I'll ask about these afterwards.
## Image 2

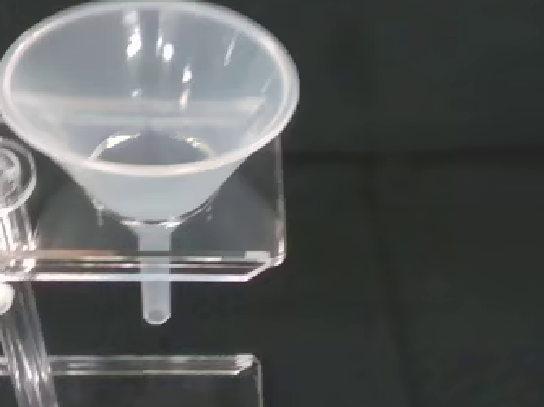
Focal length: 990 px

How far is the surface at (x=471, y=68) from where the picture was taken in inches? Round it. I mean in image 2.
26 in.

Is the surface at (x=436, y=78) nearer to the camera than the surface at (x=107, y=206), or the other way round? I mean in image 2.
The surface at (x=107, y=206).

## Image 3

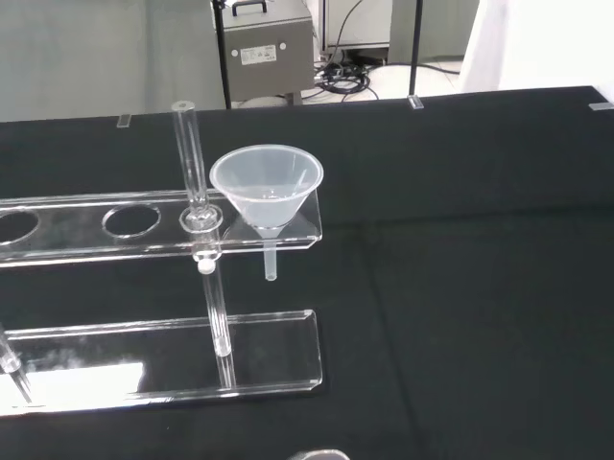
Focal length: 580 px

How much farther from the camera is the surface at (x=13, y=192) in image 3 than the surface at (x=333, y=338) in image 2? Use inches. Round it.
12 in.

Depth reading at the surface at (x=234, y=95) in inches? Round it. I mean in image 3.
86 in.

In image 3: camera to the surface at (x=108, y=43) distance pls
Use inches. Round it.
56 in.

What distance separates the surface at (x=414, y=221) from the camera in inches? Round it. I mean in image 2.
22 in.

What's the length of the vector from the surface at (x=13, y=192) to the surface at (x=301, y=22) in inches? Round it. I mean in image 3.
59 in.

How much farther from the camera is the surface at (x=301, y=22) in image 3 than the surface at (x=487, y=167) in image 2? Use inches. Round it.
59 in.

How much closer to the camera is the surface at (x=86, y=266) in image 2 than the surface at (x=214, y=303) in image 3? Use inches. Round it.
10 in.

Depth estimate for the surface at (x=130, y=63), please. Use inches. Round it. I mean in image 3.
58 in.

